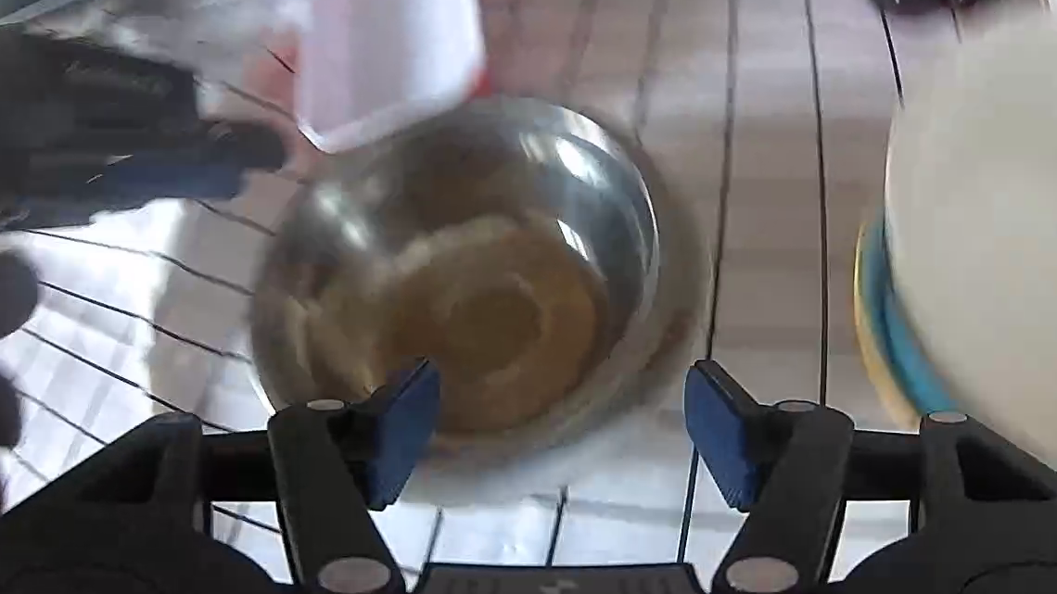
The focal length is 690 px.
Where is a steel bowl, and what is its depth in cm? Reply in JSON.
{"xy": [504, 242], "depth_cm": 31.5}
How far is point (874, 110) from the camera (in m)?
0.336
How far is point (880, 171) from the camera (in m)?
0.312
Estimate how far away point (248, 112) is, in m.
0.397
